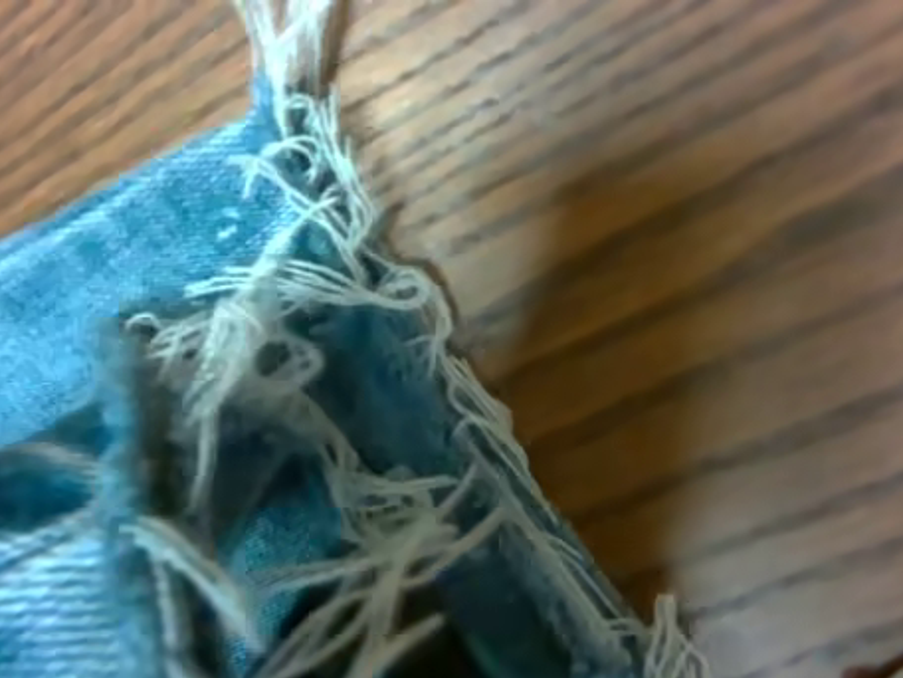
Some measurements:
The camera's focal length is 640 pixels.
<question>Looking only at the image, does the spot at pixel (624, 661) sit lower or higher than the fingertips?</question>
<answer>In the image, the spot at pixel (624, 661) appears lower than the fingertips.</answer>
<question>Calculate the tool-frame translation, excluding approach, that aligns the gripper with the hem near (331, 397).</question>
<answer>You'd move 0.5 centimeters to the left and 2.8 centimeters up.</answer>
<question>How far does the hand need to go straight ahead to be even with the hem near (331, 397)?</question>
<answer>I'd say 0.8 centimeters.</answer>
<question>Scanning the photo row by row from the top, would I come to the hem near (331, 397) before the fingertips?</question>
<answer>Yes.</answer>
